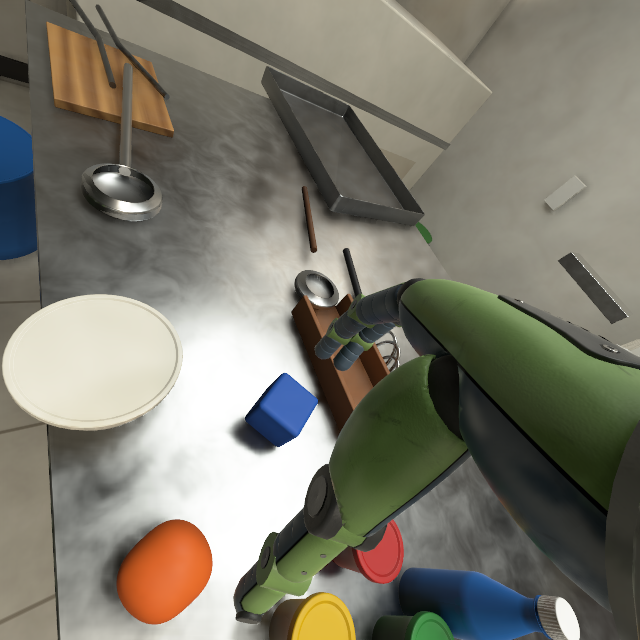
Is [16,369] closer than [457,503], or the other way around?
[16,369]

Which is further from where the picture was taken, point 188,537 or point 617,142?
point 617,142

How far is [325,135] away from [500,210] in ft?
6.38

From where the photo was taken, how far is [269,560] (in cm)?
11.3

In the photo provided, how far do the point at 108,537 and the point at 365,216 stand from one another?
0.81 m

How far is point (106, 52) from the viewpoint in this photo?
626 millimetres

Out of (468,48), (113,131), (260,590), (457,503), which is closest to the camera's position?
(260,590)

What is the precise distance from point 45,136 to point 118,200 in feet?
0.57

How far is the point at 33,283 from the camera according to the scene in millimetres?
1127

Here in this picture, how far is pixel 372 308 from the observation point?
0.16 meters

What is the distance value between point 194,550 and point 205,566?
0.02 m

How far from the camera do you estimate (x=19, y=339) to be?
27.7 centimetres

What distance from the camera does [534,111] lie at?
2146 millimetres

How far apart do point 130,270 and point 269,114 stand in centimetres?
72.1

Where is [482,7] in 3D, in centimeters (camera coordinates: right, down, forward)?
(115.1, -221.3, 217.2)

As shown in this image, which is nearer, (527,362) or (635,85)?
(527,362)

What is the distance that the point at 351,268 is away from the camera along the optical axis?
26.09 inches

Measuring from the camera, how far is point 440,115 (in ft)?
6.20

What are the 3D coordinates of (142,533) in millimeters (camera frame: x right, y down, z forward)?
(-166, 199, 286)

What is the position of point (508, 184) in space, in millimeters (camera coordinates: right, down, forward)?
(1419, -1020, 2309)

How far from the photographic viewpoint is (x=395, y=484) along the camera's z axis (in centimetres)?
8.0

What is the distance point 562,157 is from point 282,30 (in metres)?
1.95

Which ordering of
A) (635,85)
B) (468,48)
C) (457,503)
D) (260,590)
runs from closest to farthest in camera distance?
(260,590) < (457,503) < (635,85) < (468,48)
